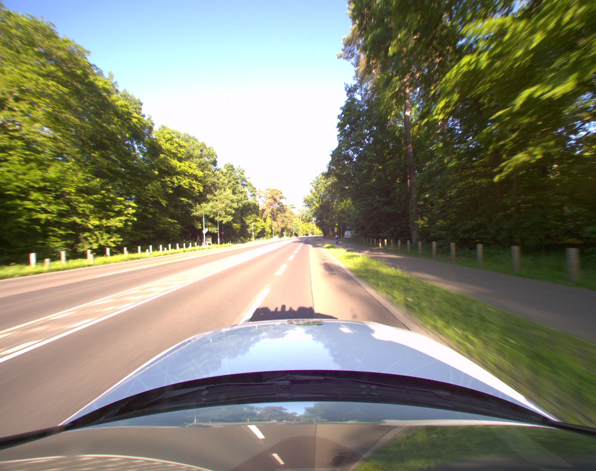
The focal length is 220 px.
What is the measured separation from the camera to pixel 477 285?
6092 millimetres

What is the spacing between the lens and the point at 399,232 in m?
22.2

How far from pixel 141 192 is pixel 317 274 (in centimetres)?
2501

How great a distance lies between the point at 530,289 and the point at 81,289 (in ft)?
40.5

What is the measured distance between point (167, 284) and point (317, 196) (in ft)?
221

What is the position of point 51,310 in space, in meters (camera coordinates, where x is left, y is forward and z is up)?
(5.43, 4.83, -1.63)

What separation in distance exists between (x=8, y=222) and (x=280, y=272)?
1892 cm

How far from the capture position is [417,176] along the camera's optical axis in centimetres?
1350

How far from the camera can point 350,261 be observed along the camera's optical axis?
12630 millimetres

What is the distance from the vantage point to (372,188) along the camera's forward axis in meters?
22.7

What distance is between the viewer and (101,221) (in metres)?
18.4

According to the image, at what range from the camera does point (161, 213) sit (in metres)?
28.5

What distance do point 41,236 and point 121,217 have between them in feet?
15.5

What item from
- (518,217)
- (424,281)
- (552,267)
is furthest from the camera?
(518,217)

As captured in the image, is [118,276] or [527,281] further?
[118,276]

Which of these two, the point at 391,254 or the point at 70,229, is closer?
the point at 391,254

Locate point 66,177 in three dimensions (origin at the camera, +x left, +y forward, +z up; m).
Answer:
(16.92, 16.01, 4.00)

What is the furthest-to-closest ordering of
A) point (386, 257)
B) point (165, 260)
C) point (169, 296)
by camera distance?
point (165, 260), point (386, 257), point (169, 296)

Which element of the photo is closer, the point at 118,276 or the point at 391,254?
the point at 118,276

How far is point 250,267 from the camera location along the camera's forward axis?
11029 millimetres

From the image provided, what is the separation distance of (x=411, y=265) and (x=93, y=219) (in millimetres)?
23134

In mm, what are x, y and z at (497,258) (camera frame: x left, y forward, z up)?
(-8368, 9576, -1048)

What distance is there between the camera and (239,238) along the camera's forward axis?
2321 inches
